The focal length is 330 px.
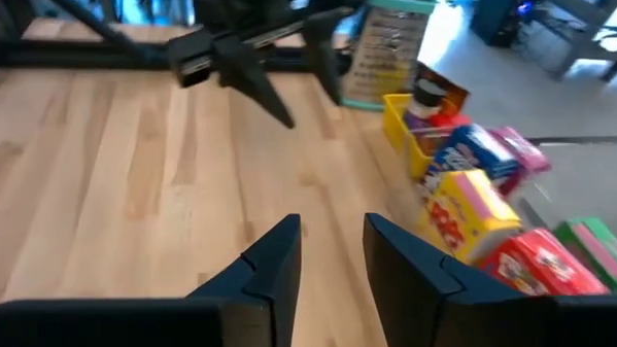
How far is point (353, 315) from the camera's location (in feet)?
1.17

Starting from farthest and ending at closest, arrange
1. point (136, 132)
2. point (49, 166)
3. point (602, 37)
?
1. point (602, 37)
2. point (136, 132)
3. point (49, 166)

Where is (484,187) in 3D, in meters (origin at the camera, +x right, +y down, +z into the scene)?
(0.173, 0.014, 0.329)

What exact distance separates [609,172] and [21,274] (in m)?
2.75

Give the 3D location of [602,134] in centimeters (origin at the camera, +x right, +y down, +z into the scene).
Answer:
(206.4, -27.5, 234.6)

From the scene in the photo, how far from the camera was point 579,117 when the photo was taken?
246.5cm

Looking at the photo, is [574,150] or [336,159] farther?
[574,150]

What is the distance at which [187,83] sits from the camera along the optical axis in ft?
0.93

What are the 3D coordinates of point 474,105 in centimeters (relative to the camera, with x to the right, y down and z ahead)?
(117.6, -48.3, 237.9)

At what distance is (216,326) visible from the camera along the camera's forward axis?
36 millimetres

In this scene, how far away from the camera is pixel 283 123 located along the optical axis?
0.948 ft

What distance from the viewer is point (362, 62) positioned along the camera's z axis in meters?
0.57

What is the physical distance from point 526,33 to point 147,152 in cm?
378.1

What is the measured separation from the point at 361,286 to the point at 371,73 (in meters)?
0.37

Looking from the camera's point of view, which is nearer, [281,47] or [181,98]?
[181,98]

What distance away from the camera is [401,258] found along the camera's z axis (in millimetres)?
76

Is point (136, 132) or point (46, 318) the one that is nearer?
point (46, 318)

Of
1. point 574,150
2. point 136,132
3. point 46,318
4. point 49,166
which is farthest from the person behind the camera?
point 574,150

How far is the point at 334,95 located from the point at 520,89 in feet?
9.65

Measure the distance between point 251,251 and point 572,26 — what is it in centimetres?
387.1

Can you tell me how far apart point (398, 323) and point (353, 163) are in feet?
1.47

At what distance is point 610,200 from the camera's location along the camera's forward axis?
1877 millimetres

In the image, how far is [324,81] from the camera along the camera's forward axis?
31.2 cm
